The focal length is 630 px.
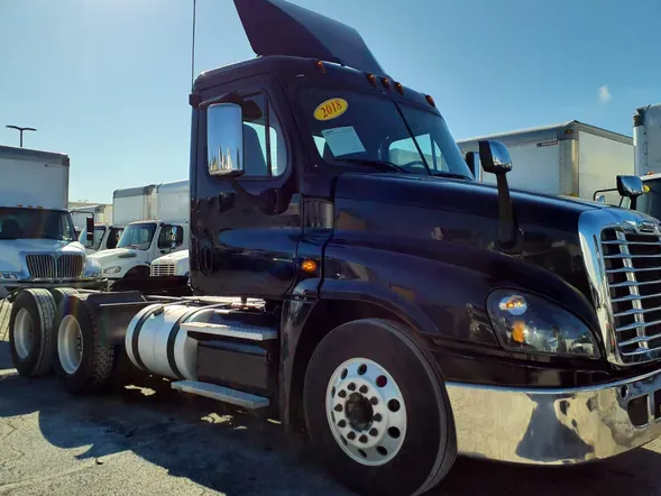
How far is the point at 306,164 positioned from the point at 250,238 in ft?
2.39

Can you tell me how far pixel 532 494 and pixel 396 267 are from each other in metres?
1.60

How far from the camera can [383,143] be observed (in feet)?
14.6

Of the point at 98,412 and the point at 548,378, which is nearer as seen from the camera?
the point at 548,378

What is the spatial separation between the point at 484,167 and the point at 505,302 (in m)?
0.75

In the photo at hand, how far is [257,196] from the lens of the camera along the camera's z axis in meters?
4.44

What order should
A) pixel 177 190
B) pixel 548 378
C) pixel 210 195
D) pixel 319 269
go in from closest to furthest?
pixel 548 378, pixel 319 269, pixel 210 195, pixel 177 190

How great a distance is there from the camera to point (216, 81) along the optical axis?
4.85 metres

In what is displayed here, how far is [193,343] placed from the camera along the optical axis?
4.97 meters

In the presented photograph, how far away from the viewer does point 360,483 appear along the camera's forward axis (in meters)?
3.58

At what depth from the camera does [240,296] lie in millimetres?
4609

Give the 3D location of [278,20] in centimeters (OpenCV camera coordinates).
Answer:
(-42, -183, 499)

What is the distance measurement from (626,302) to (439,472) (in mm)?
1309

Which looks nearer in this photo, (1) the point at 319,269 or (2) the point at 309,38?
(1) the point at 319,269

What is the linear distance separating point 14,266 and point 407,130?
32.4 ft

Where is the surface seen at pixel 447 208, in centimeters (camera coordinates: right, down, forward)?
(66, -22, 353)

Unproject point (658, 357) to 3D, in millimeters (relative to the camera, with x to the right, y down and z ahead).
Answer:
(1756, 586, 3408)

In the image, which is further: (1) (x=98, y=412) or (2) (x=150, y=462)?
(1) (x=98, y=412)

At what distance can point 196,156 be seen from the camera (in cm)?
499

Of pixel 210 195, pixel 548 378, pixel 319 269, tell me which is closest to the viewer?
pixel 548 378

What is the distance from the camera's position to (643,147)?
965 cm

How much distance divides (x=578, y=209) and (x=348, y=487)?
79.8 inches

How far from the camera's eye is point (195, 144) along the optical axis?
5.00 meters
